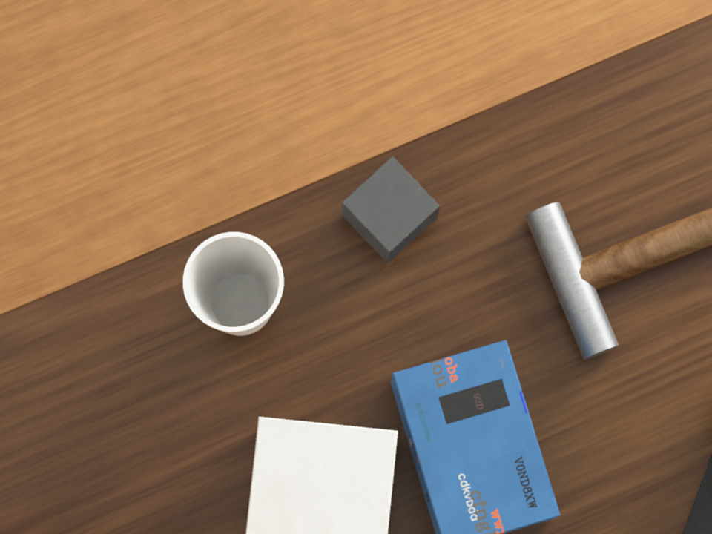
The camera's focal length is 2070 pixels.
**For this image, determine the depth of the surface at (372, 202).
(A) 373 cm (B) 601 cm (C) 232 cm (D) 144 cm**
(D) 144 cm

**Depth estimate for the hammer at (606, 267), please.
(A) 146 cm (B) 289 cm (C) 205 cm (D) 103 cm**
(A) 146 cm

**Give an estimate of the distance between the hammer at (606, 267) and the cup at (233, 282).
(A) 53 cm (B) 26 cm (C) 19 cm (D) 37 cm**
(B) 26 cm

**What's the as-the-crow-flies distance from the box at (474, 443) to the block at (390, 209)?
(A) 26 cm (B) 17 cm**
(B) 17 cm

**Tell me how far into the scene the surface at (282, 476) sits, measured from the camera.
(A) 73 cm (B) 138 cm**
(B) 138 cm

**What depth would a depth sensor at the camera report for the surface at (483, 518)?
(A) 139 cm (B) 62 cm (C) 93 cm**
(A) 139 cm

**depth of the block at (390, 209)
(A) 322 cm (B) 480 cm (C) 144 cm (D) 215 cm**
(C) 144 cm

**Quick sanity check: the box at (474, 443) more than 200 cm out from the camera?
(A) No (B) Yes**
(A) No

